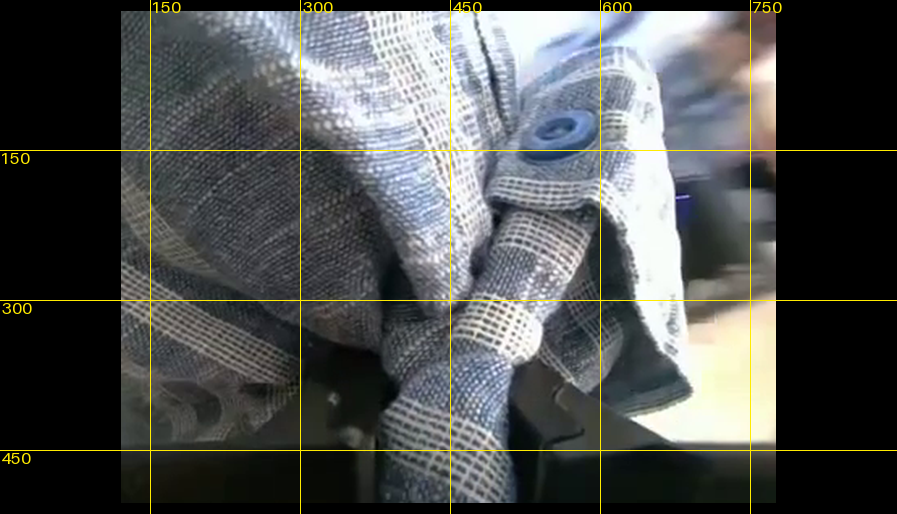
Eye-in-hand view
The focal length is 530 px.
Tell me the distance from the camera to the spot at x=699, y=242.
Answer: In camera coordinates, the spot at x=699, y=242 has a depth of 247.8 cm.
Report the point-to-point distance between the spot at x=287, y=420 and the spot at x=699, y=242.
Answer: Straight-line distance, the spot at x=287, y=420 to the spot at x=699, y=242: 267.1 cm.
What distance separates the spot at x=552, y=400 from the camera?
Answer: The spot at x=552, y=400 appears at a camera distance of 7.2 cm.
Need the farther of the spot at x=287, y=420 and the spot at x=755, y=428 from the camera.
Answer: Between the spot at x=287, y=420 and the spot at x=755, y=428, the more distant from the lens is the spot at x=755, y=428.
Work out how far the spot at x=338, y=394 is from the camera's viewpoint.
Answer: The z-distance from the camera to the spot at x=338, y=394 is 7.0 cm.
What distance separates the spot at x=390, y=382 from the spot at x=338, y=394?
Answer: The segment joining the spot at x=390, y=382 and the spot at x=338, y=394 has a length of 0.8 cm.
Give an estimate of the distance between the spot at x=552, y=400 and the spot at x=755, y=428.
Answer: The straight-line distance between the spot at x=552, y=400 and the spot at x=755, y=428 is 319.7 cm.
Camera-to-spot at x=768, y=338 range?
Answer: Seen from the camera, the spot at x=768, y=338 lies at a depth of 332.7 cm.
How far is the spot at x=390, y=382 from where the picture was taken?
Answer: From the viewpoint of this photo, the spot at x=390, y=382 is 7.5 cm away.
